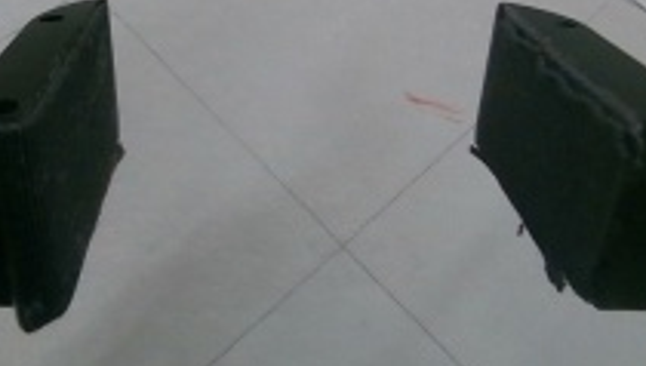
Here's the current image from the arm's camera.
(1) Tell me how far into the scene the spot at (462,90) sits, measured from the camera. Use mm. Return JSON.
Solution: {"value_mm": 162}
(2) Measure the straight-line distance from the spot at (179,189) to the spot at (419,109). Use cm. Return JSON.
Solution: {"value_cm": 6}
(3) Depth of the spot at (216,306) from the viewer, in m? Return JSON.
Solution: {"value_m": 0.13}
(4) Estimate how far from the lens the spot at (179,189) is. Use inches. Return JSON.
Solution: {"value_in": 6}
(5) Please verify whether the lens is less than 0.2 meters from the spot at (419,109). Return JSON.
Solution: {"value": true}
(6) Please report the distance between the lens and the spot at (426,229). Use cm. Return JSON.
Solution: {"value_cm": 15}
